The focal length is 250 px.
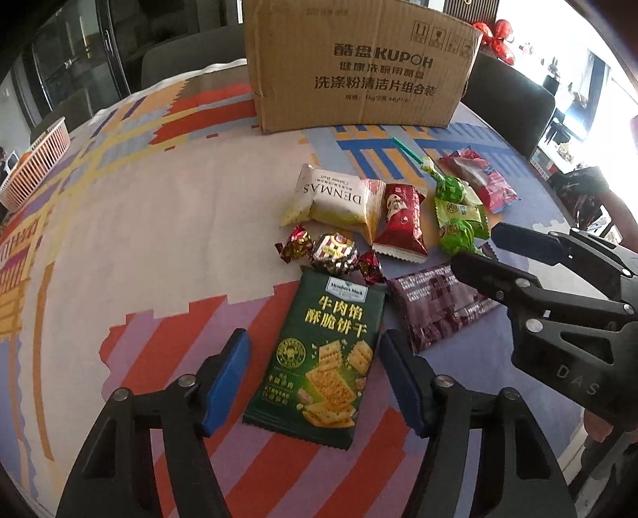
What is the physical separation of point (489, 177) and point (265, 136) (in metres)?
0.219

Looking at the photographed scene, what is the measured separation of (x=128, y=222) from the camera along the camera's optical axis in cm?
16.0

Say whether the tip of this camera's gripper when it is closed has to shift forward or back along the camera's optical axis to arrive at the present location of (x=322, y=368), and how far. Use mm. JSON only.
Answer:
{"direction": "back", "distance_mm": 24}

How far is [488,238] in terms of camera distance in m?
0.158

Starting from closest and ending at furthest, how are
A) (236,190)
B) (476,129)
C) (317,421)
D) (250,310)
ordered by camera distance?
1. (317,421)
2. (250,310)
3. (236,190)
4. (476,129)

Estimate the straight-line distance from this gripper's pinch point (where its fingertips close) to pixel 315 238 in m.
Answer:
0.056

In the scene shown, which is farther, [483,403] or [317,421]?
[317,421]

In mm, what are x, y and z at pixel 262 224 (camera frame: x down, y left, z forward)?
(-31, 36, 158)

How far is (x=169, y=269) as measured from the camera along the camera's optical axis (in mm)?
140

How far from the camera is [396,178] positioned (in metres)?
0.185

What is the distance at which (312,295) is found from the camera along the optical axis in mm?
122

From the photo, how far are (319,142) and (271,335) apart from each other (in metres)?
0.176

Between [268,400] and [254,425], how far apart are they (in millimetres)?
18

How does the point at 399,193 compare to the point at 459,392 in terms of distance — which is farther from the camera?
the point at 399,193

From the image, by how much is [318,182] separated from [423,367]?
0.365 feet

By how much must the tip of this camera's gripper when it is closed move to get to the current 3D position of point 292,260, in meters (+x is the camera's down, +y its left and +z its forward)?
(-0.041, 0.014, 0.014)

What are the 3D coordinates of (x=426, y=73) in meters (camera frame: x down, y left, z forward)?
(-0.198, -0.111, 0.166)

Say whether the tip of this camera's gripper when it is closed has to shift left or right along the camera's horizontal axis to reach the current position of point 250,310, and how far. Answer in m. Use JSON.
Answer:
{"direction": "left", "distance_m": 0.035}

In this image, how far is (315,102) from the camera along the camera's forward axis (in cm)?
18.9

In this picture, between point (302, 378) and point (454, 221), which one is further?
point (454, 221)

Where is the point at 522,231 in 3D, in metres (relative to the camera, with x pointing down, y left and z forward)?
(-0.025, -0.133, 0.114)

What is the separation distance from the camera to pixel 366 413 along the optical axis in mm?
105

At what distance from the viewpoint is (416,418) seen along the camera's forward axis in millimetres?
64

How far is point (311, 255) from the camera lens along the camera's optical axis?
130 millimetres

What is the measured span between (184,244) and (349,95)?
195 millimetres

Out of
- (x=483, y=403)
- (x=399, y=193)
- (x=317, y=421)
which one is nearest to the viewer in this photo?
(x=483, y=403)

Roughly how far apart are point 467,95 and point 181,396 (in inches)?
35.06
